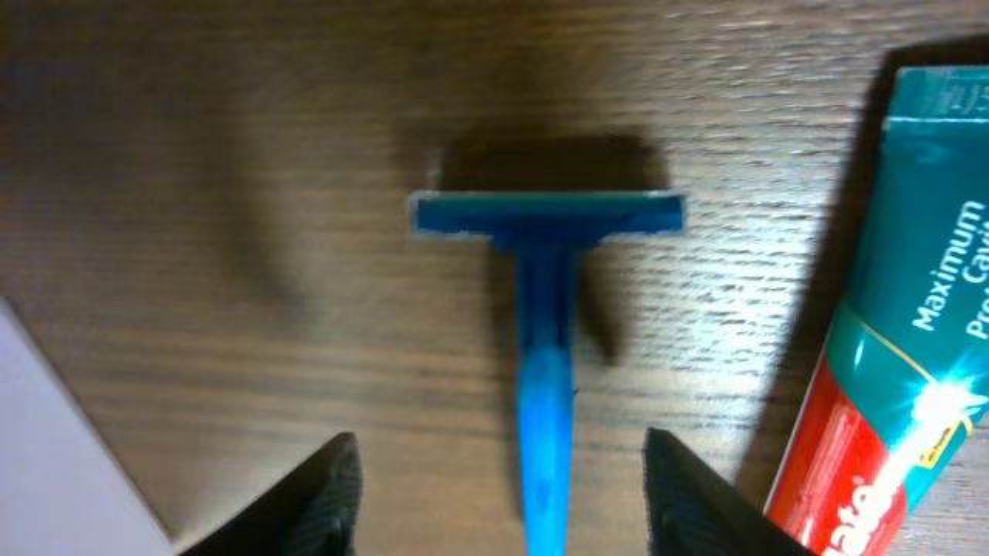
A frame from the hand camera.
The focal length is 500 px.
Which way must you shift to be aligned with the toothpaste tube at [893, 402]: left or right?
Right.
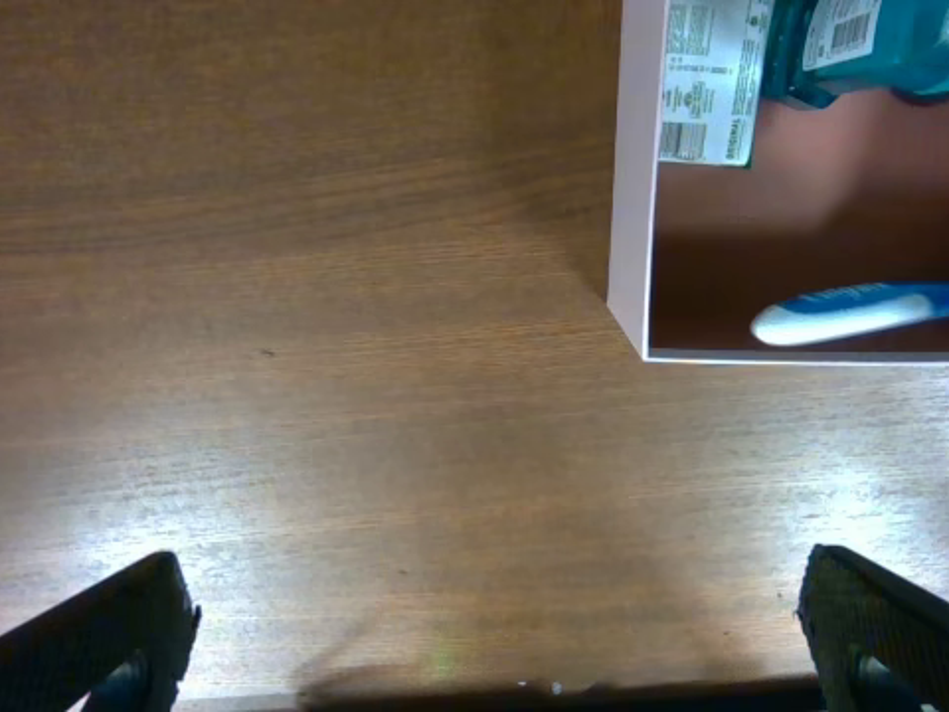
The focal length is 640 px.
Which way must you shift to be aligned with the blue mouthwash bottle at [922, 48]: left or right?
Right.
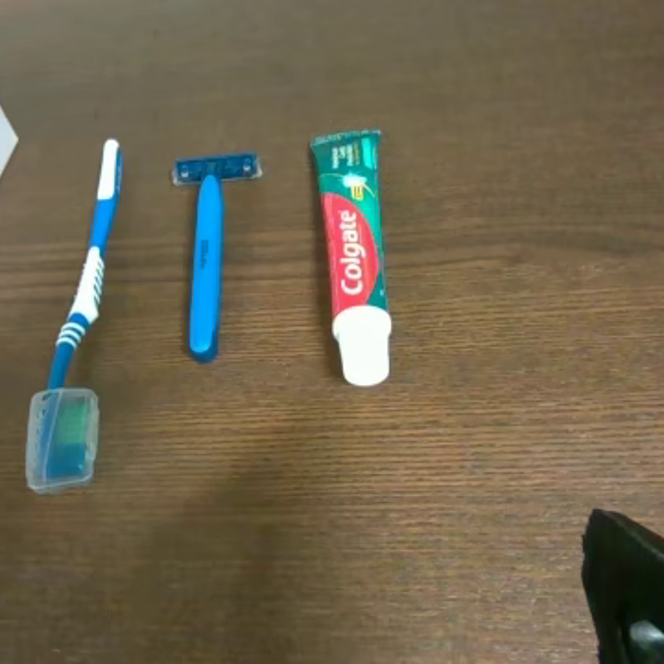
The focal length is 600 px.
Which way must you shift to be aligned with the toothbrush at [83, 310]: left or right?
Left.
